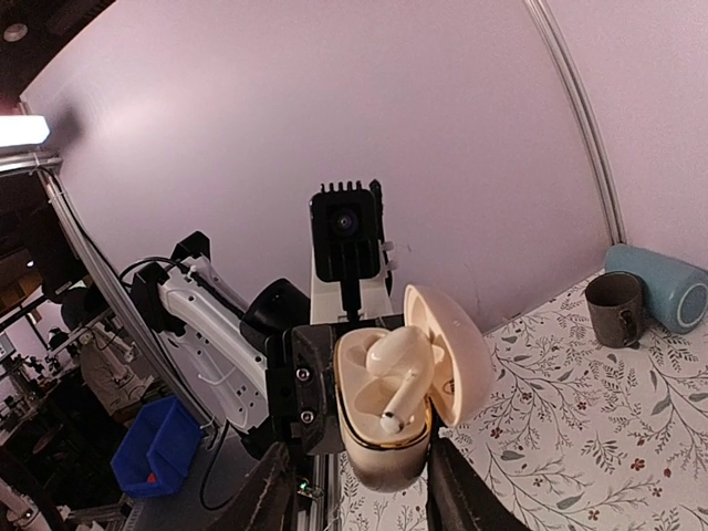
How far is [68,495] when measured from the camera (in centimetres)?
190.1

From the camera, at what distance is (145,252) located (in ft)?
2.234

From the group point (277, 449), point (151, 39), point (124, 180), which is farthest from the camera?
point (124, 180)

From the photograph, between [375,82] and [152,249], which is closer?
[375,82]

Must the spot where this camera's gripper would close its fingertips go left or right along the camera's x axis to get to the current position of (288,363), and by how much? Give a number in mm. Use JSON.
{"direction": "left", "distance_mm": 36}

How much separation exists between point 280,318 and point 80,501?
3.151m

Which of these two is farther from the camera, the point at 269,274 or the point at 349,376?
the point at 269,274

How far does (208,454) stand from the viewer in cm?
72.7

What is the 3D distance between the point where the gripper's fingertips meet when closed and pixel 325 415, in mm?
80

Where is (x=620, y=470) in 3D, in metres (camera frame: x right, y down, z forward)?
(0.303, 0.237, 0.312)

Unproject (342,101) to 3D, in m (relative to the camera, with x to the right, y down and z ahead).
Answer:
(-0.022, -0.282, 0.615)

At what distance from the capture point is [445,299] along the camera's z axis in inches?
4.26

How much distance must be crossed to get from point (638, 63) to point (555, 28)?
0.665 feet

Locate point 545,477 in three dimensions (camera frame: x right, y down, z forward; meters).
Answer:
(0.230, 0.258, 0.365)

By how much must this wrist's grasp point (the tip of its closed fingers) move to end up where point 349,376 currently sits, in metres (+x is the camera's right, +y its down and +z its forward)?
(-0.003, -0.021, 0.009)

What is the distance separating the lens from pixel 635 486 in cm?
28.3

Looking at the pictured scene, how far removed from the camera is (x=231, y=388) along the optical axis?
0.463 m

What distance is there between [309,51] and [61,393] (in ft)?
10.519

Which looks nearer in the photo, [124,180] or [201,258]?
[201,258]

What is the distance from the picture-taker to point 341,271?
203 mm

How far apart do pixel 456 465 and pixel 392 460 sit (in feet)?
0.054

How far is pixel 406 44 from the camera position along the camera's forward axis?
1.922ft

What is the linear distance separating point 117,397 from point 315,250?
4.819ft

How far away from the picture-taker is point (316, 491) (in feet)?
1.678

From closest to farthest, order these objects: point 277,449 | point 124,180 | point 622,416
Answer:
point 277,449, point 622,416, point 124,180

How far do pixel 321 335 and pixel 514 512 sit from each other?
36.2 centimetres

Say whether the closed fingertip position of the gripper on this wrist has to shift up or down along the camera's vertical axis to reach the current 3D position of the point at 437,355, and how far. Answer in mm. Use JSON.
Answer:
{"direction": "up", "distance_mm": 28}
